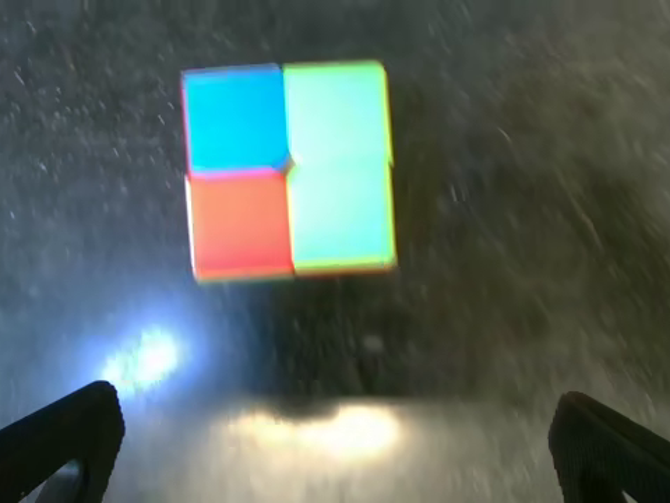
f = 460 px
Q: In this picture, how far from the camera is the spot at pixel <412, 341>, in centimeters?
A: 16.1 cm
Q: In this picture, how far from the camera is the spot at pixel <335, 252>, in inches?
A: 4.4 in
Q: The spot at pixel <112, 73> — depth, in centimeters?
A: 16.0 cm
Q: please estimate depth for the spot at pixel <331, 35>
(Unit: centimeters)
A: 16.1 cm
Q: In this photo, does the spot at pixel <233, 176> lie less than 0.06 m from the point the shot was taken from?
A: no
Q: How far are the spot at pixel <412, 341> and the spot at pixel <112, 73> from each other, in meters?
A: 0.141 m
